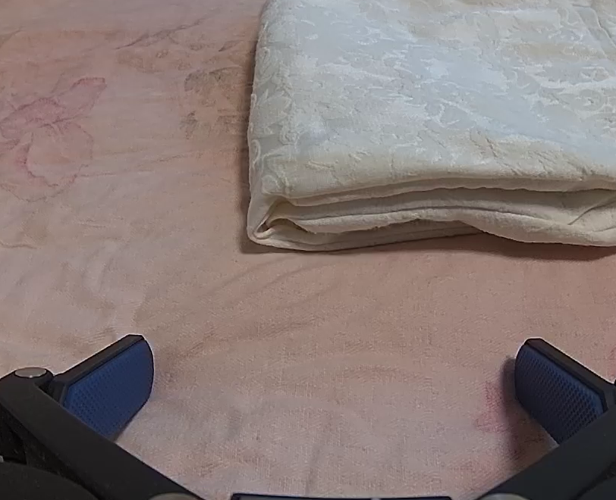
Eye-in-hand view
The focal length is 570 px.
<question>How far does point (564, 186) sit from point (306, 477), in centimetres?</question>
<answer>~11.8cm</answer>
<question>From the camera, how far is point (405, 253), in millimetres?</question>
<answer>Close to 185mm.</answer>
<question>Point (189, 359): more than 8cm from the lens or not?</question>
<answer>Yep</answer>
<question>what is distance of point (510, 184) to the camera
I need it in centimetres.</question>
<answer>Roughly 16.5cm from the viewpoint.</answer>
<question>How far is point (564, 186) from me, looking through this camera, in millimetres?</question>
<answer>Approximately 171mm.</answer>
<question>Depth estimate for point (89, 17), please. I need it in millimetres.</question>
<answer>Point (89, 17) sits about 350mm away.</answer>
